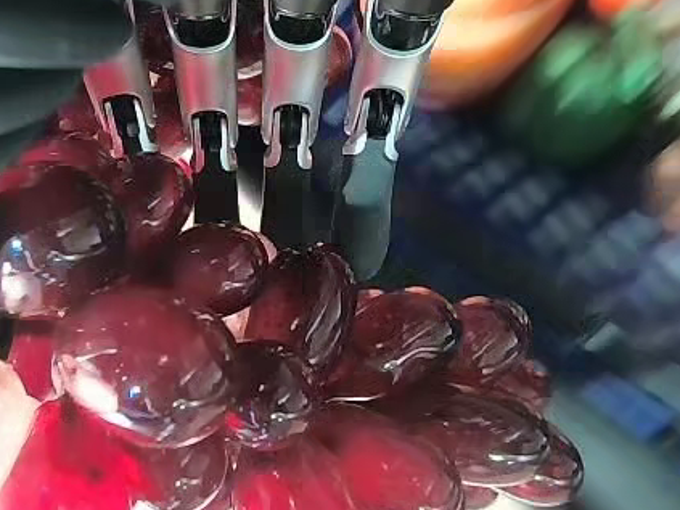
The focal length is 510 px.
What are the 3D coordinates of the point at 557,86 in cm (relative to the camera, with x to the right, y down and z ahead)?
(13.6, -10.8, 36.1)

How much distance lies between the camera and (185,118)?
0.117 meters

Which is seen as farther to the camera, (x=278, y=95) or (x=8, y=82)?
(x=278, y=95)

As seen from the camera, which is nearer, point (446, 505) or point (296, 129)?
point (446, 505)

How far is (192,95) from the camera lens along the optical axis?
0.362 feet

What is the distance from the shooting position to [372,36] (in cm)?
10.4

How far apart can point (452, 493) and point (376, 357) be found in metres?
0.027

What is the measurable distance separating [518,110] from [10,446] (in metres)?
0.376

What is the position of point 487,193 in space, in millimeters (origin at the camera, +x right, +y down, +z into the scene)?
(102, -43, 389)

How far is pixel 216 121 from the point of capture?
4.66 inches

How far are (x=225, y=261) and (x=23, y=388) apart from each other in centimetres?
3.8

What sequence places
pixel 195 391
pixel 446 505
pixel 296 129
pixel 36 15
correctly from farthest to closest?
pixel 296 129
pixel 446 505
pixel 195 391
pixel 36 15

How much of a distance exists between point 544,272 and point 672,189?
0.101 metres

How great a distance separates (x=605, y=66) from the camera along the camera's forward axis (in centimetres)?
35.0

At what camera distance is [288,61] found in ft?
0.373

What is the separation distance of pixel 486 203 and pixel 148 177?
1.062 feet

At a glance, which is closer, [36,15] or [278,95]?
[36,15]

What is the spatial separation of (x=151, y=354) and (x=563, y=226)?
0.353 metres

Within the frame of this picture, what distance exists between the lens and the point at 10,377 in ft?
0.229

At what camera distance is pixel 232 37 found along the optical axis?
0.103 metres

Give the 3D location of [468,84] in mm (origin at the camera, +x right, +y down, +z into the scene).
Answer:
(84, -114, 366)

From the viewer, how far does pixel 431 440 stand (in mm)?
102

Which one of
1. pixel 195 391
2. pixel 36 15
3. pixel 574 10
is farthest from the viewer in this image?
pixel 574 10
